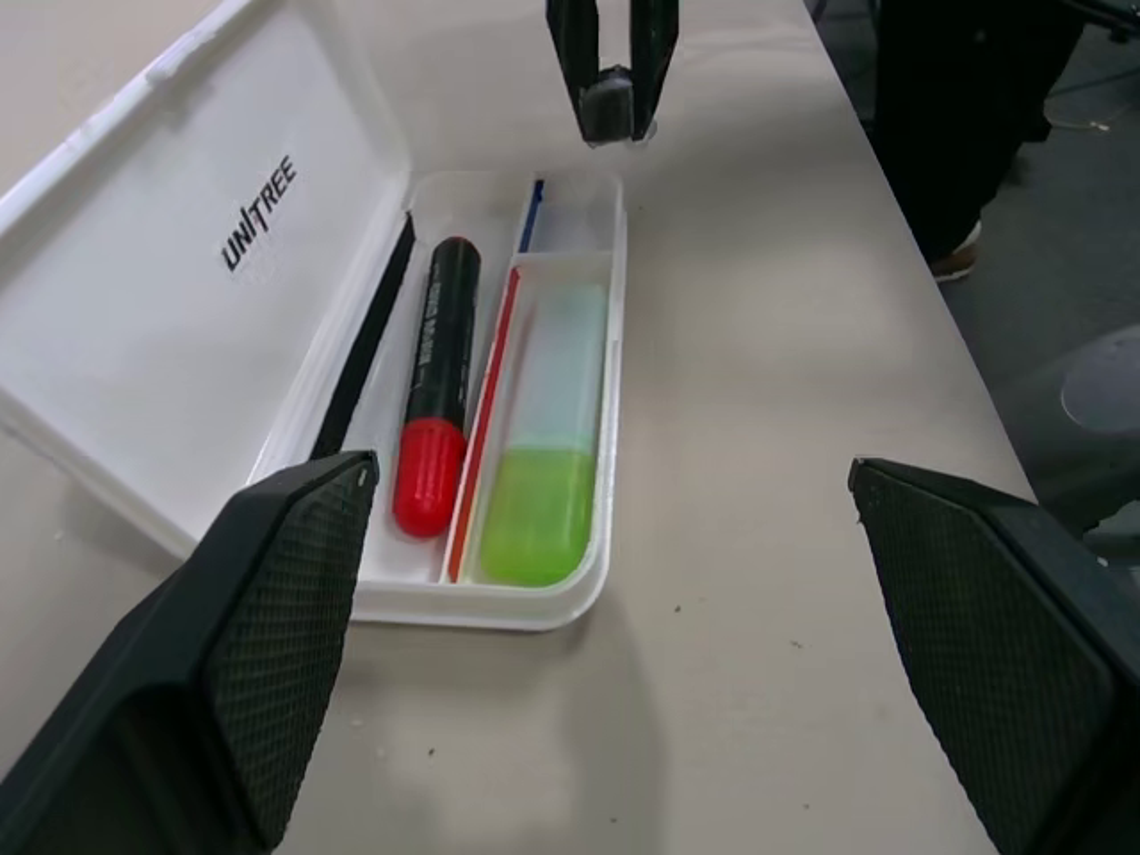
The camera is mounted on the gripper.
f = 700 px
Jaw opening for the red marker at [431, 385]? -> Around 0.017 metres.
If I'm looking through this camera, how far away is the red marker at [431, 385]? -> Around 0.212 metres.
